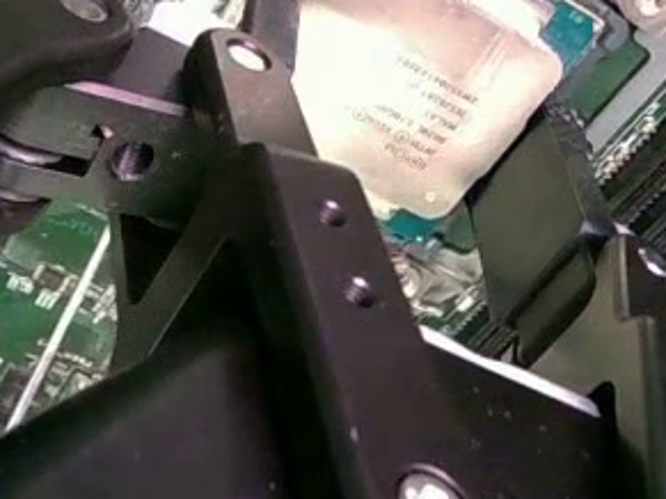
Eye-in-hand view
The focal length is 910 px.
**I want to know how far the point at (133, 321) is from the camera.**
Roughly 10.2 centimeters

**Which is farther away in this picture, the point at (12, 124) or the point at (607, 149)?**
The point at (607, 149)

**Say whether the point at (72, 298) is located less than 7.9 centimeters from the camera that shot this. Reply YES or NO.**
NO

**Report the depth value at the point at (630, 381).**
Roughly 9.5 centimeters

